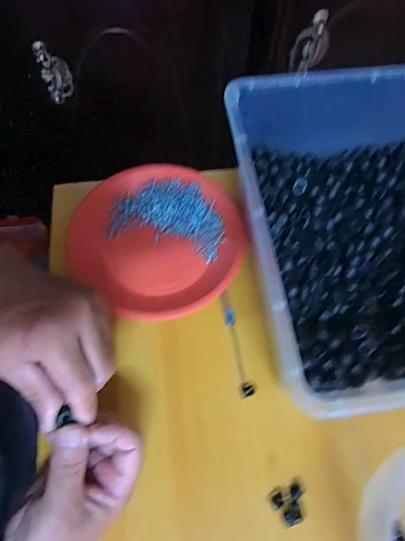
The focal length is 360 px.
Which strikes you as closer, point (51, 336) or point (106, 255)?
point (51, 336)

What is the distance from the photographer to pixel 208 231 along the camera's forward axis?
42.7cm

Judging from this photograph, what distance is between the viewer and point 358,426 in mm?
333

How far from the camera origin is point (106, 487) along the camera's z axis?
0.283 m

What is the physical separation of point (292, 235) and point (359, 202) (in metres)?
0.113

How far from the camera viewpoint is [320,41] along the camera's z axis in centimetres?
48.3

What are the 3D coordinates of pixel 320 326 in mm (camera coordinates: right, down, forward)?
(114, 54, 348)

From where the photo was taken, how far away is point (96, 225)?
0.428 m

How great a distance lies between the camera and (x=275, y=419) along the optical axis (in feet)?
1.161

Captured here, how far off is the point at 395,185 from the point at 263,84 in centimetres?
19.1

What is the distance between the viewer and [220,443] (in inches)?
14.01

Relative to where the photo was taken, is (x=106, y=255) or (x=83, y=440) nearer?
(x=83, y=440)

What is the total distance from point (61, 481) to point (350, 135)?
43.2 centimetres

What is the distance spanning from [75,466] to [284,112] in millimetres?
369

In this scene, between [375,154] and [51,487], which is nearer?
[51,487]

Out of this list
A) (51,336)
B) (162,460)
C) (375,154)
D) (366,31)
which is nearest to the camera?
(51,336)

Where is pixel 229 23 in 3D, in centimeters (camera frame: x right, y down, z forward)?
(3.6, -33.0, 48.1)

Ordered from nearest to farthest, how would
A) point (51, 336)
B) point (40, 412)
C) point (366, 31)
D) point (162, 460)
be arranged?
1. point (51, 336)
2. point (40, 412)
3. point (162, 460)
4. point (366, 31)

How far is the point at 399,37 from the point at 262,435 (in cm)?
56.6

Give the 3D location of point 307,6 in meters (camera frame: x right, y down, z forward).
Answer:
(0.127, -0.318, 0.434)

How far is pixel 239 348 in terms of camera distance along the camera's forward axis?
0.383m

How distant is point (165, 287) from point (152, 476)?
18.6cm

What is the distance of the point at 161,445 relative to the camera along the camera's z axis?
0.354 metres
